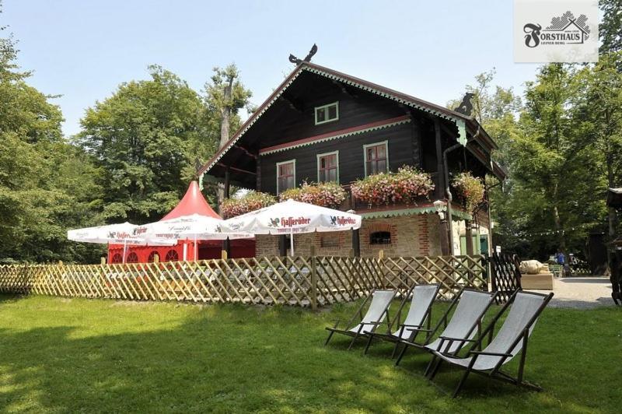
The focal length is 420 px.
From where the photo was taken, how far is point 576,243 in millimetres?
26875

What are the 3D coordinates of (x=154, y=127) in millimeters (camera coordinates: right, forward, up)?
(-12722, 34438, 6472)

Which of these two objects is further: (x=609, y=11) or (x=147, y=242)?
(x=609, y=11)

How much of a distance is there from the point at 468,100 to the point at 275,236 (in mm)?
8870

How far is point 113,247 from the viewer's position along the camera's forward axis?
20469mm

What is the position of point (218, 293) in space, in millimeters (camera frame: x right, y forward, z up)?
(-2230, 10180, -2081)

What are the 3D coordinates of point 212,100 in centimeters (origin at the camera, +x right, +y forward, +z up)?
(-729, 3145, 787)

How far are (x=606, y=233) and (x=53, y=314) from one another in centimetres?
2801

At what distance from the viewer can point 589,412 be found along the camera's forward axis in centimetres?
355

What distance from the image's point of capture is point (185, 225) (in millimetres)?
11578

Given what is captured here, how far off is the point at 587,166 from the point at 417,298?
25.9m

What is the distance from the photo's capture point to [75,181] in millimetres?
27953

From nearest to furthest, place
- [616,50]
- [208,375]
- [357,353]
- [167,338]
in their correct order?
[208,375] < [357,353] < [167,338] < [616,50]

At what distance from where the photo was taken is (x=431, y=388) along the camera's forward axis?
13.6 ft

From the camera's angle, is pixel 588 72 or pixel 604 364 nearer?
pixel 604 364

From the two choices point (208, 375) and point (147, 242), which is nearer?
point (208, 375)

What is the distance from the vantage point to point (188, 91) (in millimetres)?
36938

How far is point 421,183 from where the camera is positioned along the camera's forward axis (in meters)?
12.8

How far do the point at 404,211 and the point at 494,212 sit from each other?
23.7 meters

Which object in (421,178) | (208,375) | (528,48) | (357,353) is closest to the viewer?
(208,375)

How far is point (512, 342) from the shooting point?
3914mm

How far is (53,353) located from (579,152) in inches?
1142

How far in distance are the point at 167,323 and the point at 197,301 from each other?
1.81 metres
